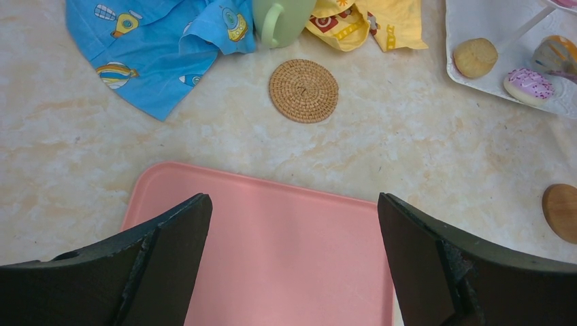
Input: In this image, which is closer: the pink tray at <293, 272> or the woven coaster at <303, 86>?
A: the pink tray
B: the woven coaster
Output: A
Input: Does the woven coaster at <303, 86> have a width larger than 23cm?
A: No
B: Yes
Output: A
Input: Between the woven coaster at <303, 86> and the pale green mug at <281, 15>, what's the distance?
A: 9.5cm
B: 4.6cm
C: 2.2cm
Output: A
